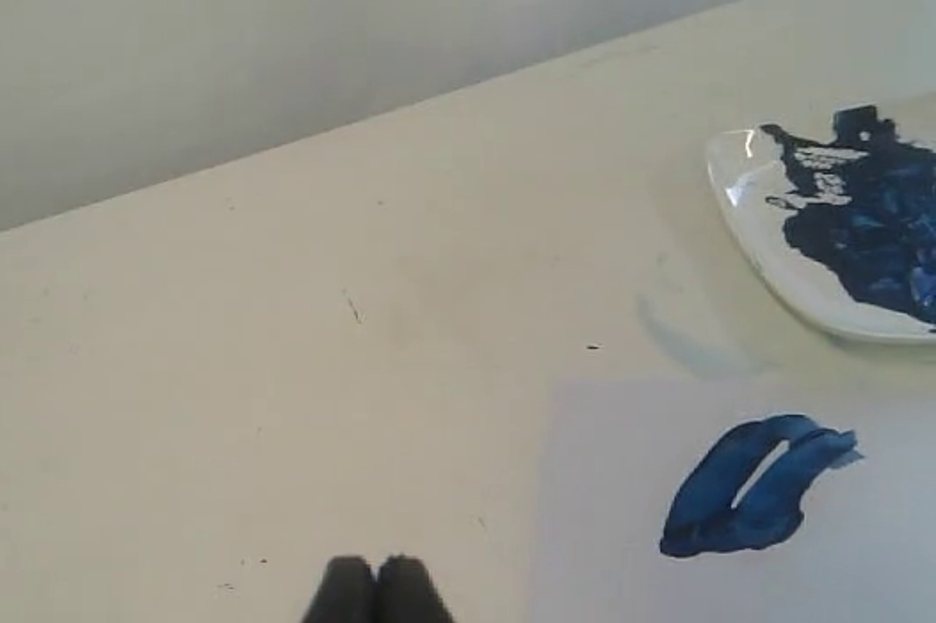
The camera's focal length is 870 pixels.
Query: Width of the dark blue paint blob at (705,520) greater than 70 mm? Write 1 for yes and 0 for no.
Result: 0
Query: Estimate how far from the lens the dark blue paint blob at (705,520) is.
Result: 446 mm
